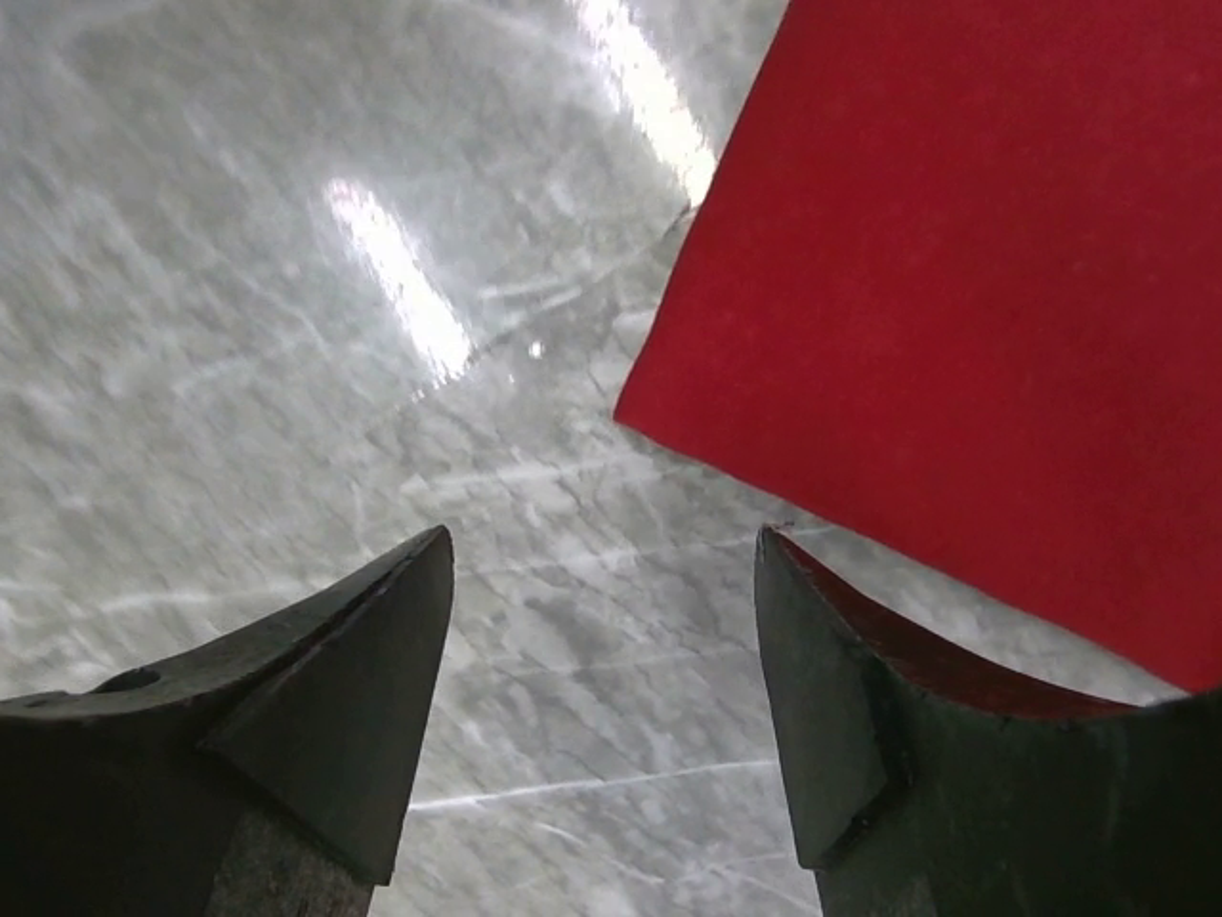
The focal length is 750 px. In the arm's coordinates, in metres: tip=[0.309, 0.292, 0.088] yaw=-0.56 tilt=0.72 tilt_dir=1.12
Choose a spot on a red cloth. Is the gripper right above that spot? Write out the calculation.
Red cloth: pixel (940, 325)
Spot straight below the gripper: (634, 476)
Gap right in the image: about 0.078 m
Gap up in the image: about 0.043 m
Image right, in the arm's axes = (cos(yaw), sin(yaw)) = (cos(-0.56), sin(-0.56)) = (0.847, -0.531)
Image up, in the arm's axes = (-sin(yaw), cos(yaw)) = (0.531, 0.847)
Move = gap right * image right + gap up * image up = 0.078 * (0.847, -0.531) + 0.043 * (0.531, 0.847) = (0.089, -0.005) m
Goal = tip + move = (0.309, 0.292) + (0.089, -0.005) = (0.398, 0.287) m
Length of the move = sqrt(0.089^2 + (-0.005)^2) = 0.089 m
Lined up (within 0.02 m)? 0.089 >= 0.02, so no
